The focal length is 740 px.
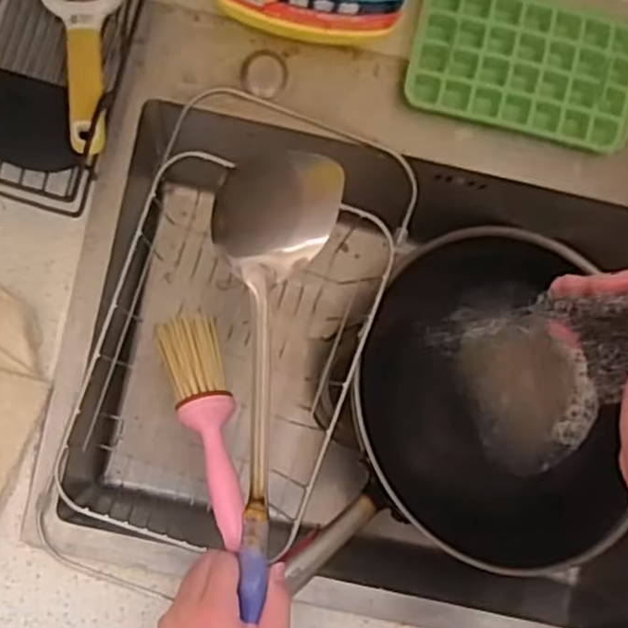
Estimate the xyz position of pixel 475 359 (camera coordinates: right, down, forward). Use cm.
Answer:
(16.1, 5.1, 78.7)

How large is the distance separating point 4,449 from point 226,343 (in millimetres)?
220

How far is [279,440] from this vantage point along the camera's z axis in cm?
66.2

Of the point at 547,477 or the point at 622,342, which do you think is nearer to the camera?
the point at 622,342

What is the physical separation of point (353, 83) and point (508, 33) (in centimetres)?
12.2

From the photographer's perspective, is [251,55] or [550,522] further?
[550,522]

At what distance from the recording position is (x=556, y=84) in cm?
64.8

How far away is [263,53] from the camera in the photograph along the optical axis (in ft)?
2.052

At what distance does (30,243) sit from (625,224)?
602 millimetres

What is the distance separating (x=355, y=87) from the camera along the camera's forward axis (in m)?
0.639

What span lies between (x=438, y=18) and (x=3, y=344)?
42.6 centimetres

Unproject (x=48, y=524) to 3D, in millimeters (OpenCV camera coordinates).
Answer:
(-213, 168, 554)

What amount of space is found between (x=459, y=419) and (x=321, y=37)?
0.383 m

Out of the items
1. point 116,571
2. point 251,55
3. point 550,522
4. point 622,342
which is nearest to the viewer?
point 622,342

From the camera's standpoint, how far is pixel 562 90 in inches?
25.52

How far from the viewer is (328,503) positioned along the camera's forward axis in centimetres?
67.8

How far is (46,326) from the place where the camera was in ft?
1.897

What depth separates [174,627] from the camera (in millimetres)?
497

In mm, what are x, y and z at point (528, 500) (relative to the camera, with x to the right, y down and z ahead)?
(215, 193, 768)

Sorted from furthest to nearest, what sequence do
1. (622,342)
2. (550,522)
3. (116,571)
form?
(550,522) → (116,571) → (622,342)

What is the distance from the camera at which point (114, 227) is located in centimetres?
60.1

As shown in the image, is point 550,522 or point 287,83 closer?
point 287,83

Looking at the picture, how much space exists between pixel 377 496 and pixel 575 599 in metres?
0.302
